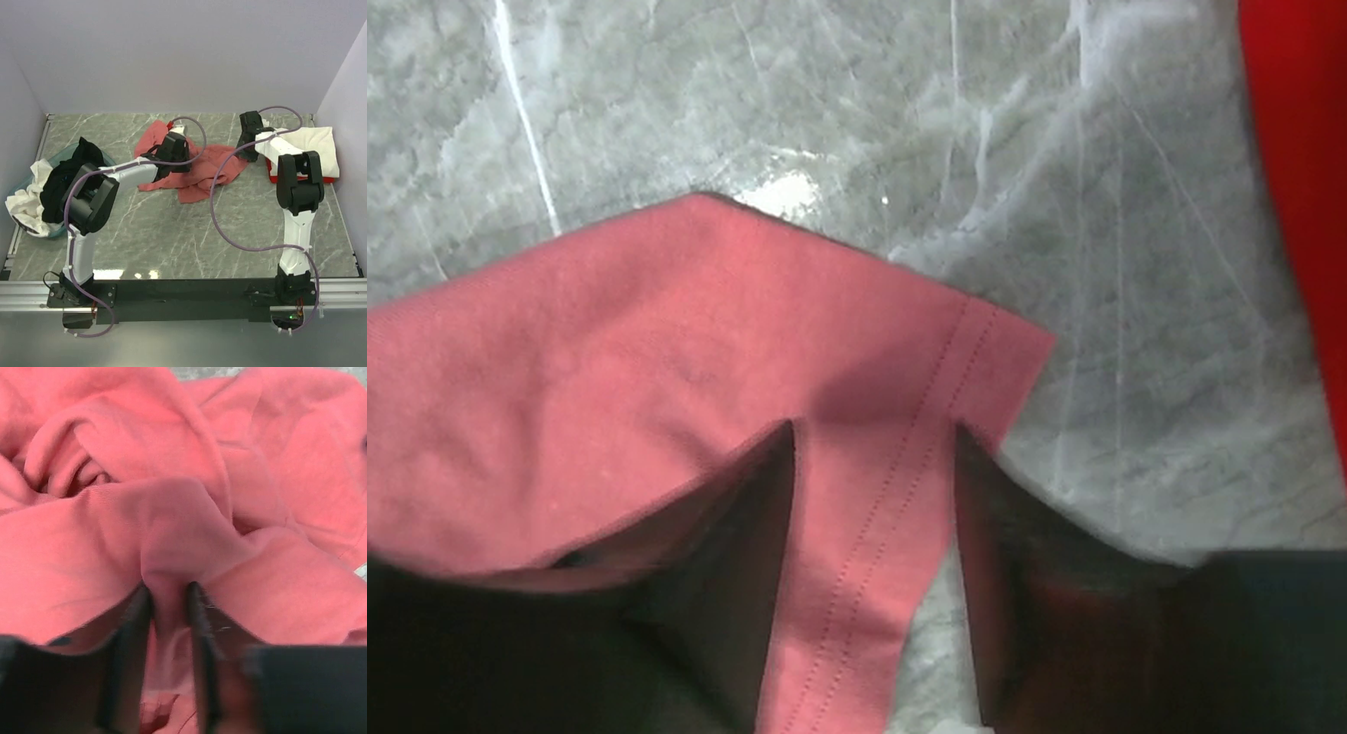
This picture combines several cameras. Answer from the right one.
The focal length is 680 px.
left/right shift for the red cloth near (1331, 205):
86 mm right
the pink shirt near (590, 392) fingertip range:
70 mm
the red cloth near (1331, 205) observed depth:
125 mm
